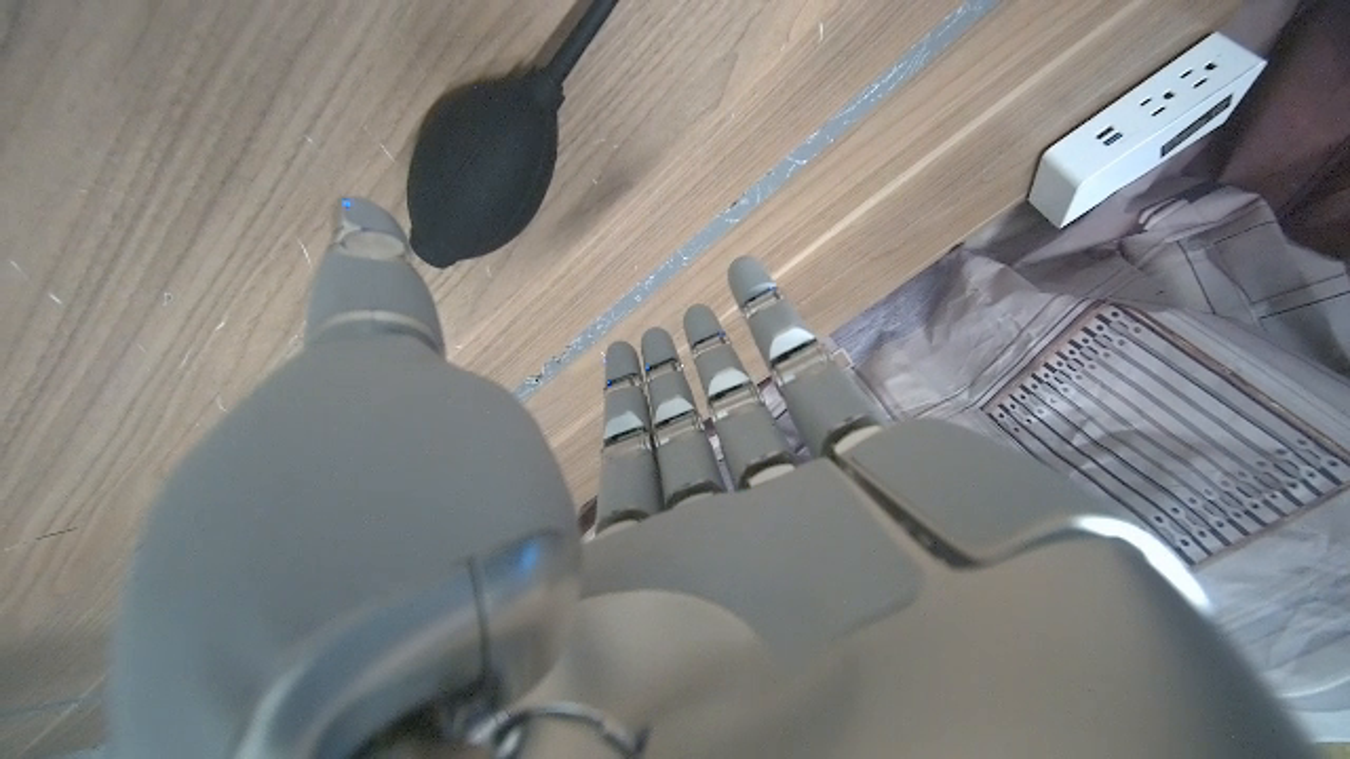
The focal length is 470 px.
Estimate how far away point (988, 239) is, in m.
0.508
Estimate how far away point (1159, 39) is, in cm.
36.6
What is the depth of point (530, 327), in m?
0.340
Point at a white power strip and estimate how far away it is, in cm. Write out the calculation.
Pixel: (1173, 108)
Opposite edges: (1123, 97), (1166, 158)
Size in the image = sqrt((1166 - 1123)**2 + (158 - 97)**2) = 75 px
True size ~ 6.6 cm
Depth = focal length * true size / size in the image = 470 * 6.6 / 75 = 41.4 cm
